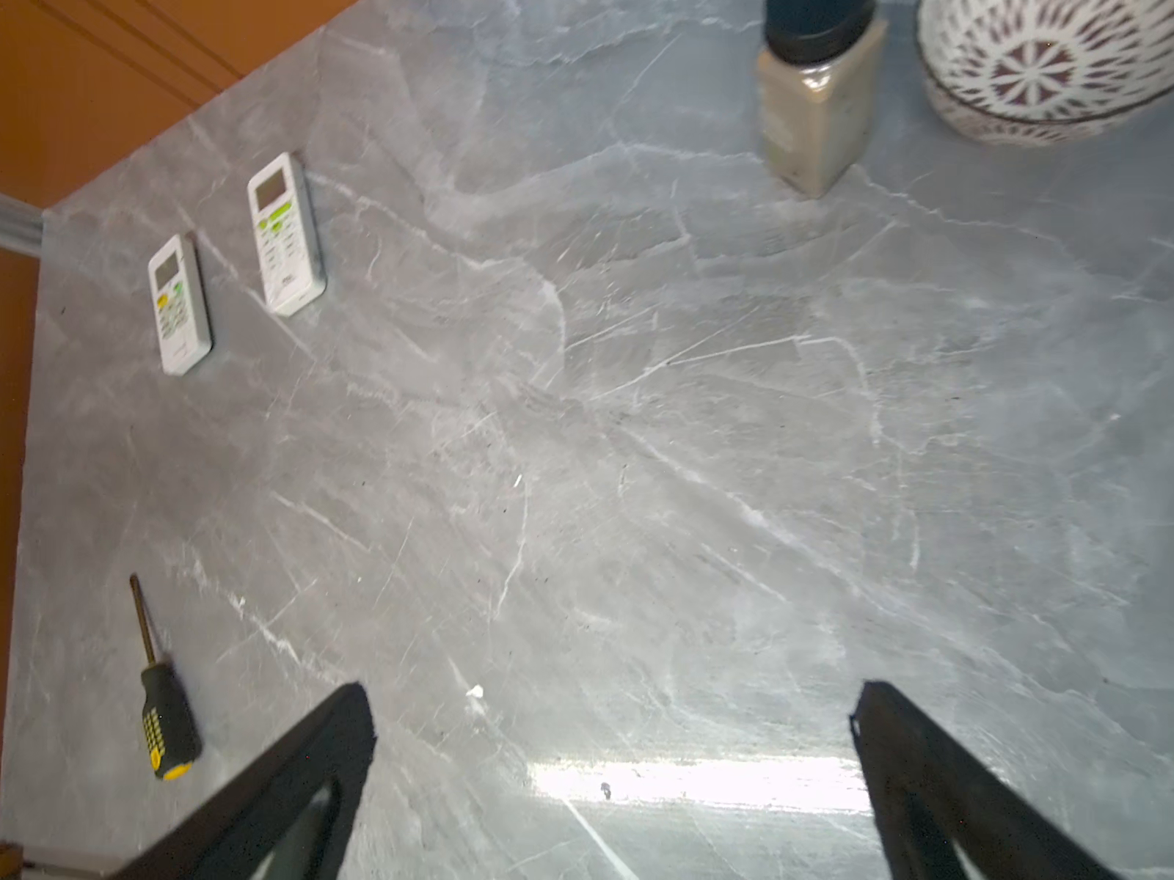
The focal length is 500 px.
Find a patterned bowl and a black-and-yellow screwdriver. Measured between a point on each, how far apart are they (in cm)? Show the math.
Patterned bowl: at (1041, 71), depth: about 24.2 cm
Black-and-yellow screwdriver: at (170, 731), depth: about 41.3 cm
Gap in the image plane: about 70.6 cm
Depth gap = 41.3 - 24.2 = 17.1 cm
Distance = sqrt(gap in the image plane^2 + depth gap^2) = sqrt(70.6^2 + 17.1^2) = 72.6 cm
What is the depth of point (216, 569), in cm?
44.6
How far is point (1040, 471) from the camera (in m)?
0.236
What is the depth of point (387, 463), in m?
0.385
